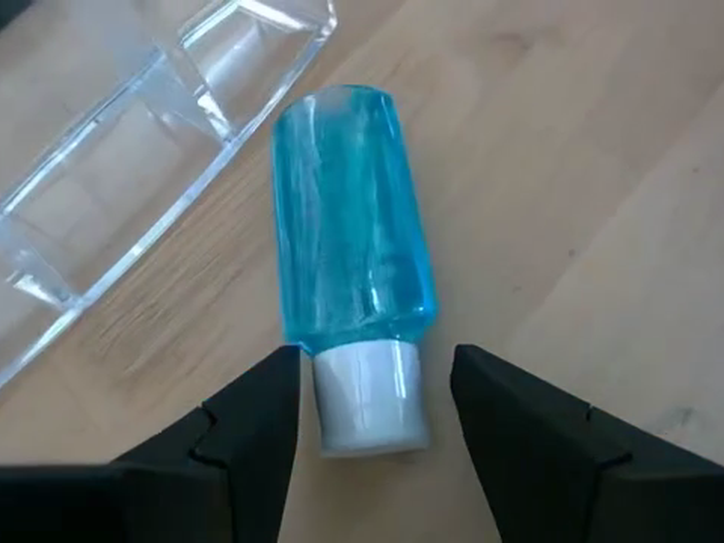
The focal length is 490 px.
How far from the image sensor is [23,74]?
0.17m

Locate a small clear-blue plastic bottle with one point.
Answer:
(352, 294)

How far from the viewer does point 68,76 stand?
16.0cm

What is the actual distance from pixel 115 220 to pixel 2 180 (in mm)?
48

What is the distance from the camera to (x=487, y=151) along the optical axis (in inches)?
4.73

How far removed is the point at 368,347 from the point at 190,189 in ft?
0.24

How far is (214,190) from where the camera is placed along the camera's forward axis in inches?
5.14

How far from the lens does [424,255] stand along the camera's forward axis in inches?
3.98

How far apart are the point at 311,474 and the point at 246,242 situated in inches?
2.28

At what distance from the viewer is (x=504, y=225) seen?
0.11 metres

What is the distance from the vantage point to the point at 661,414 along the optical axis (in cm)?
9.3

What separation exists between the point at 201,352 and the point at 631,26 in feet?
0.44

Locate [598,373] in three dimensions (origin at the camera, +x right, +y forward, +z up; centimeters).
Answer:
(4.6, 9.8, -2.0)

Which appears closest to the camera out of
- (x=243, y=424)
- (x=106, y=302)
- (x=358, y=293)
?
(x=243, y=424)

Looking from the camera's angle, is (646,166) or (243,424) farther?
(646,166)

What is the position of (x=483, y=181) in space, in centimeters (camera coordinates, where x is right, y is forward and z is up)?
(2.8, 11.7, 2.1)

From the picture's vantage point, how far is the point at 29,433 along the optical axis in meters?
0.11
